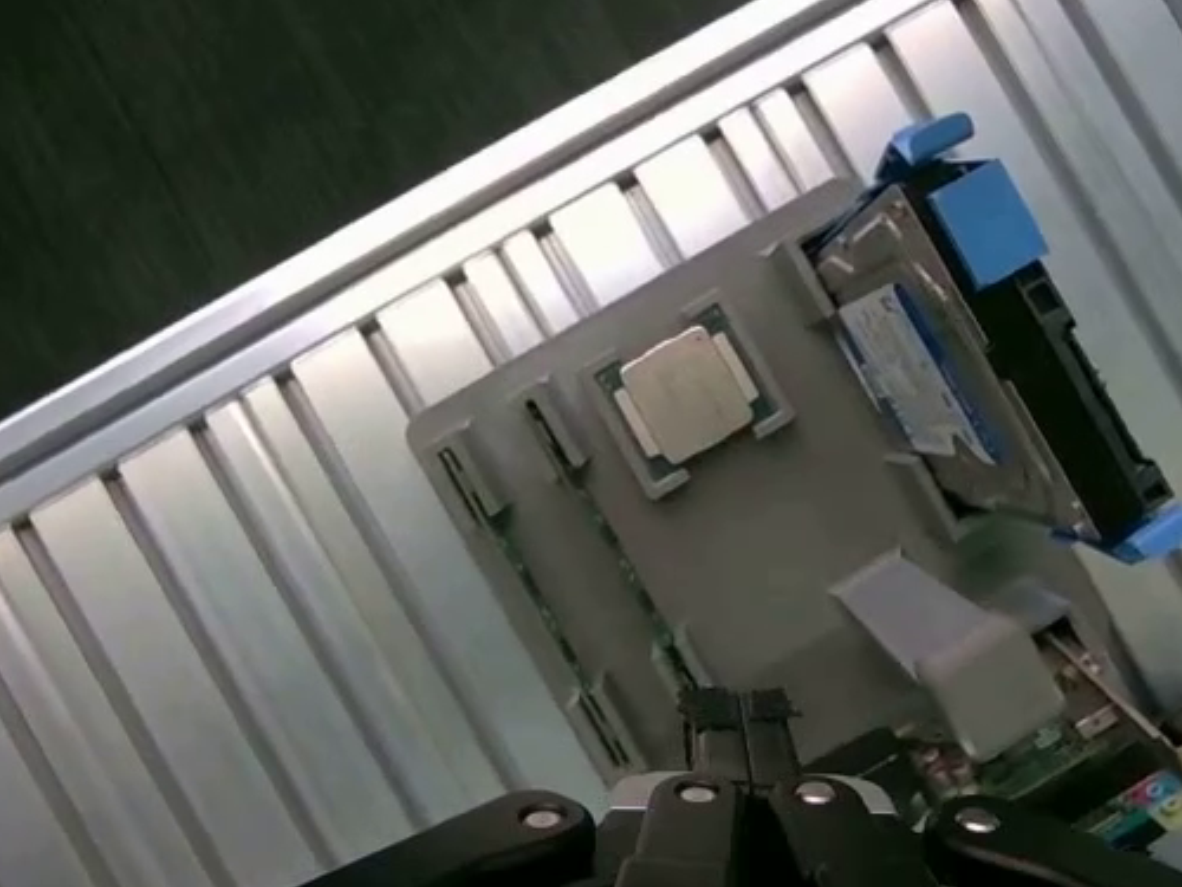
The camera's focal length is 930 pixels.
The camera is 38.0 cm above the work surface.
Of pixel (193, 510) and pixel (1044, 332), pixel (193, 510) is lower.
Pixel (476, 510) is 3.5 cm above the work surface.
